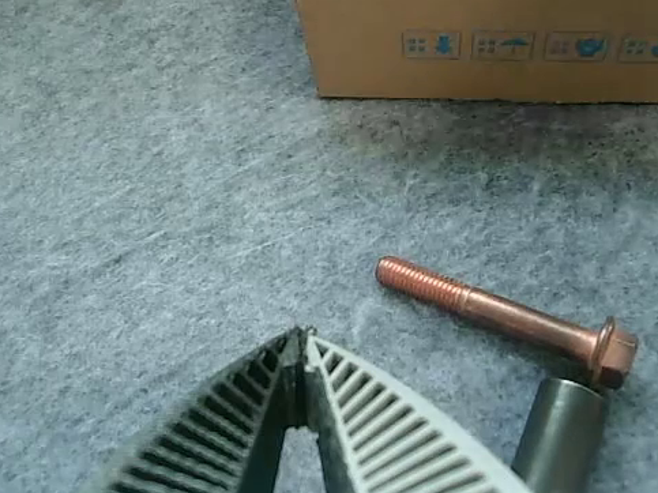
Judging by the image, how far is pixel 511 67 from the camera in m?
0.199

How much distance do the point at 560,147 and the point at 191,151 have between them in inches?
5.10

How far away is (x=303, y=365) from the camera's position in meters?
0.121

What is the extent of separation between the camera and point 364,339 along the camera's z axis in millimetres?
180

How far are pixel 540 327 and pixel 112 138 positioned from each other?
0.561 feet

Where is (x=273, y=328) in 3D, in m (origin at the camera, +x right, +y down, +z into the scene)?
(-0.017, 0.025, 0.187)

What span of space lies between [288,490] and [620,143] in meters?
0.148

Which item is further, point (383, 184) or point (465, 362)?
point (383, 184)

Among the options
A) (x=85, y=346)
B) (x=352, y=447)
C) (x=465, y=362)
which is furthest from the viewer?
(x=85, y=346)

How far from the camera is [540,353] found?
16.9cm

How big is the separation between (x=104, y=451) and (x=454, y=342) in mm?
105

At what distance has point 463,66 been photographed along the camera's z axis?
20.3cm

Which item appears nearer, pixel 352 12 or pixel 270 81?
pixel 352 12

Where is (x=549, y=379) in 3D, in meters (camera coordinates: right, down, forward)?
(0.056, 0.034, 0.155)

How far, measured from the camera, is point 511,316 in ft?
0.547

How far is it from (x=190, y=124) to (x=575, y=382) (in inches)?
6.34

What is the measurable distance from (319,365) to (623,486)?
3.50 inches

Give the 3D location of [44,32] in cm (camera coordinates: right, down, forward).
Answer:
(-12.7, -9.6, 27.8)

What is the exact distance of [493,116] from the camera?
21.2 cm

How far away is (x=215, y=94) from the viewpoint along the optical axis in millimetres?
240

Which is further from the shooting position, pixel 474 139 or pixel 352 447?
pixel 474 139

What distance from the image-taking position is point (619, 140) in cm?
19.8

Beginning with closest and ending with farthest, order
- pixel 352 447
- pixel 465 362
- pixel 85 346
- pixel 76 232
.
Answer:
1. pixel 352 447
2. pixel 465 362
3. pixel 85 346
4. pixel 76 232
